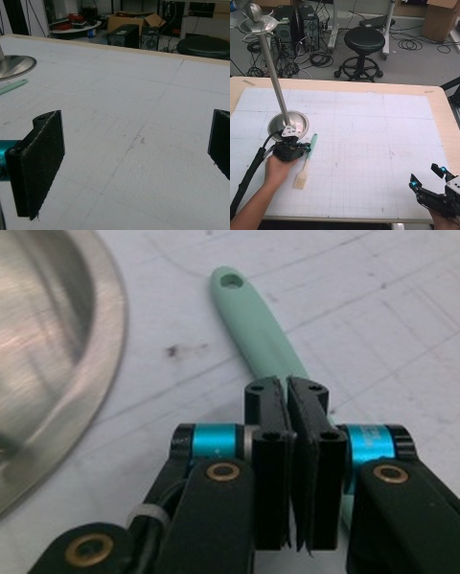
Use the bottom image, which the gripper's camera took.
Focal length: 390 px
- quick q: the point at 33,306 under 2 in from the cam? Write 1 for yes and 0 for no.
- 0
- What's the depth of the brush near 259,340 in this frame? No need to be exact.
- 5 in
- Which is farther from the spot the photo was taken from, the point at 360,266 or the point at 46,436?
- the point at 360,266
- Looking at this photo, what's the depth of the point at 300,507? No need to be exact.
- 3 in
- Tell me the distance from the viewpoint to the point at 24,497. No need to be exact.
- 4 in
